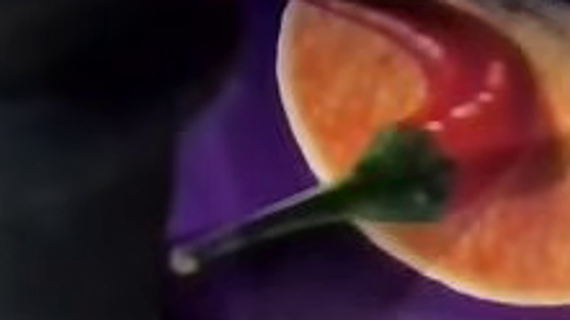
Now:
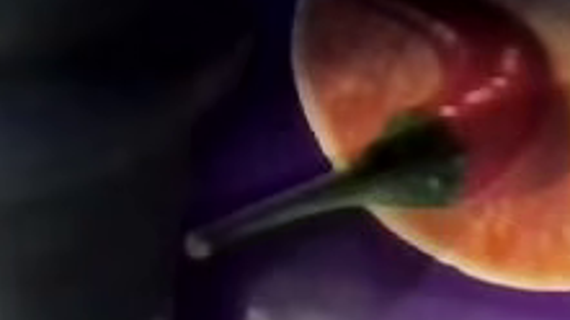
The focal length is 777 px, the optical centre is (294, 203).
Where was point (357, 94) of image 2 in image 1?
moved
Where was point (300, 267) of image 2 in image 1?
moved
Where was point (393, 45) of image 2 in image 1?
moved
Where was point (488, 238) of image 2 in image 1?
moved
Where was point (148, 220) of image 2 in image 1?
on the gripper
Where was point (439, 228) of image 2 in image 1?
moved
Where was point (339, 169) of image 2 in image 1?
moved
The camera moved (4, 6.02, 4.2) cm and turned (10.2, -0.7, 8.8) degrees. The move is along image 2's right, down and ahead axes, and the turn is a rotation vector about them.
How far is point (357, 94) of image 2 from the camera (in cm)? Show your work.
Match in image 1: it moved, so can't triangulate
Depth ≈ 8.1 cm
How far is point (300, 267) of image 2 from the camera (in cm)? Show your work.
Match in image 1: it moved, so can't triangulate
Depth ≈ 7.8 cm
